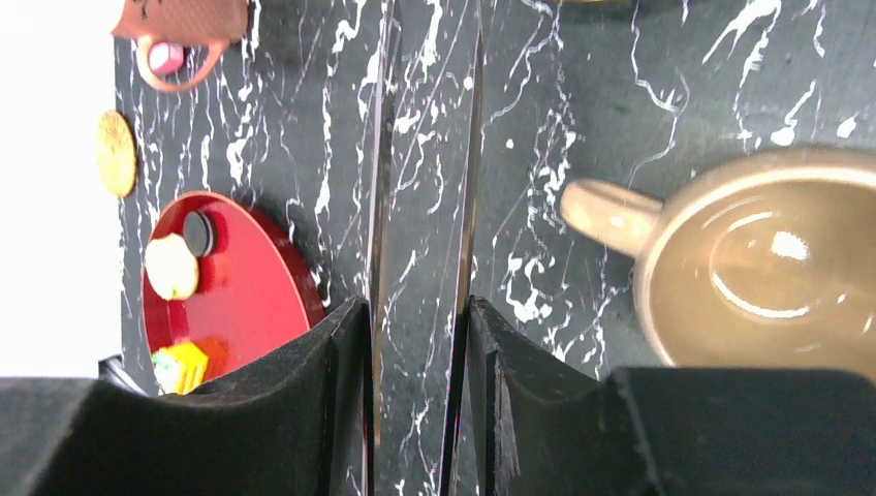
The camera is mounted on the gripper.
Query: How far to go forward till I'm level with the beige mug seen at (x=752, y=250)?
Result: about 5 cm
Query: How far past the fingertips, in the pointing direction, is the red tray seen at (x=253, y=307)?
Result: about 16 cm
